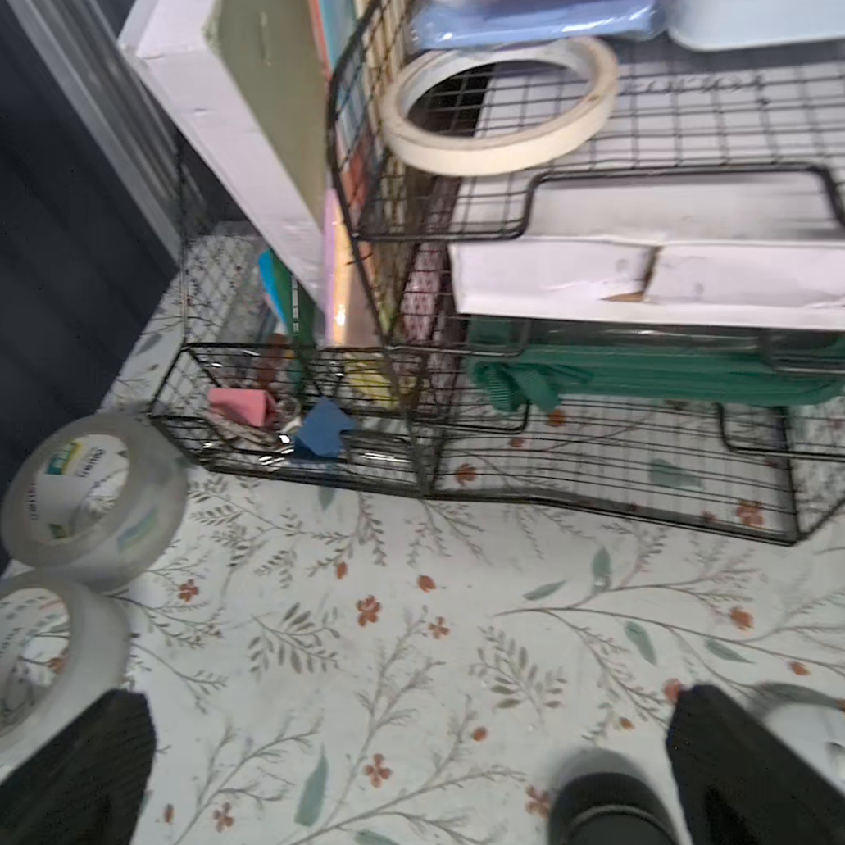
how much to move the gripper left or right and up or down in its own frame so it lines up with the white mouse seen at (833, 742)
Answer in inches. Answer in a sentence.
The in-plane displacement from the gripper axis to the white mouse seen at (833, 742) amounts to 8.0 in right and 6.4 in down.

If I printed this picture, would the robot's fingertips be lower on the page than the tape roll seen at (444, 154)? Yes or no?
Yes.

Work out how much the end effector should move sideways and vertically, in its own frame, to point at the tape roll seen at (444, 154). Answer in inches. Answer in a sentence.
Aligning the claw with the tape roll seen at (444, 154) in the tool frame takes 0.6 in right and 2.8 in up.

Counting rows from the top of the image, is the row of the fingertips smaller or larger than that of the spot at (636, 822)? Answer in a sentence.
The row number is smaller for the fingertips.

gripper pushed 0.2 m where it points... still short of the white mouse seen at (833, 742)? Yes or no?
No

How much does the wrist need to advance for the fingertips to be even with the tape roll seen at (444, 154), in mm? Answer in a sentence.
The approach-axis offset between the TCP and the tape roll seen at (444, 154) is 157 mm.

